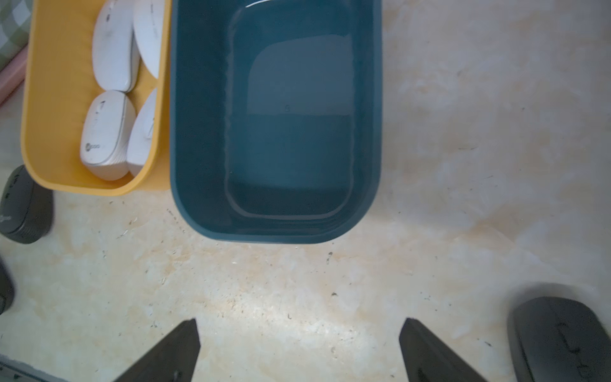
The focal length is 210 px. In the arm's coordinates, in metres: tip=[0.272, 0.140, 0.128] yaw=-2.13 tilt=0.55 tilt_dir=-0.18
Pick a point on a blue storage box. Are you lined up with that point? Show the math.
Blue storage box: pixel (277, 90)
Where the gripper would land: (328, 263)
Error right in the image ≈ -0.052 m
Error up in the image ≈ 0.161 m
Image right, in the arm's axes = (cos(yaw), sin(yaw)) = (cos(-2.13), sin(-2.13)) = (-0.531, -0.848)
Image up, in the arm's axes = (-sin(yaw), cos(yaw)) = (0.848, -0.531)
Move = error right × image right + error up × image up = -0.052 × (-0.531, -0.848) + 0.161 × (0.848, -0.531) = (0.164, -0.041) m
Target = tip + move = (0.272, 0.140) + (0.164, -0.041) = (0.436, 0.099) m
Distance to move = √(0.164² + (-0.041)²) = 0.169 m
Lined up (within 0.02 m)? 0.169 ≥ 0.02, so no
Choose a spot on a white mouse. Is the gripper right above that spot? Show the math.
White mouse: pixel (115, 54)
Where the gripper would land: (328, 263)
Error right in the image ≈ -0.228 m
Error up in the image ≈ 0.204 m
Image right, in the arm's axes = (cos(yaw), sin(yaw)) = (cos(-2.13), sin(-2.13)) = (-0.531, -0.848)
Image up, in the arm's axes = (-sin(yaw), cos(yaw)) = (0.848, -0.531)
Move = error right × image right + error up × image up = -0.228 × (-0.531, -0.848) + 0.204 × (0.848, -0.531) = (0.294, 0.085) m
Target = tip + move = (0.272, 0.140) + (0.294, 0.085) = (0.566, 0.225) m
Distance to move = √(0.294² + 0.085²) = 0.306 m
Lined up (within 0.02 m)? 0.306 ≥ 0.02, so no
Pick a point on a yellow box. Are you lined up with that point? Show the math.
Yellow box: pixel (62, 89)
Where the gripper would land: (328, 263)
Error right in the image ≈ -0.275 m
Error up in the image ≈ 0.166 m
Image right, in the arm's axes = (cos(yaw), sin(yaw)) = (cos(-2.13), sin(-2.13)) = (-0.531, -0.848)
Image up, in the arm's axes = (-sin(yaw), cos(yaw)) = (0.848, -0.531)
Move = error right × image right + error up × image up = -0.275 × (-0.531, -0.848) + 0.166 × (0.848, -0.531) = (0.287, 0.145) m
Target = tip + move = (0.272, 0.140) + (0.287, 0.145) = (0.559, 0.285) m
Distance to move = √(0.287² + 0.145²) = 0.322 m
Lined up (within 0.02 m)? 0.322 ≥ 0.02, so no
